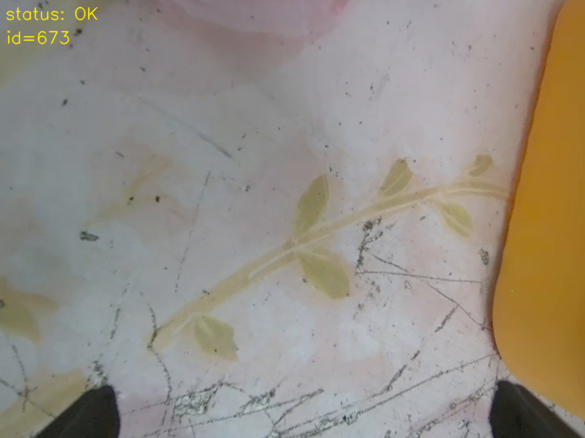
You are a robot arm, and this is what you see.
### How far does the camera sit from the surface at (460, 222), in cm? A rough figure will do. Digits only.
20

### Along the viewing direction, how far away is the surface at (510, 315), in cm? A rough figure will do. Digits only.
20

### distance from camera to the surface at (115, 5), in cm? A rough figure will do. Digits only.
12

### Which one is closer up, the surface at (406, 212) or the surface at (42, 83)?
surface at (42, 83)

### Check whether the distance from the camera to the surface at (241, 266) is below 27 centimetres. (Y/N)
Y

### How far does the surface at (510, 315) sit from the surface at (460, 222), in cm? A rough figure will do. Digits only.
5

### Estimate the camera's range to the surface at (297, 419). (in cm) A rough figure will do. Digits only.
17

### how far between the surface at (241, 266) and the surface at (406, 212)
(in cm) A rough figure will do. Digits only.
8

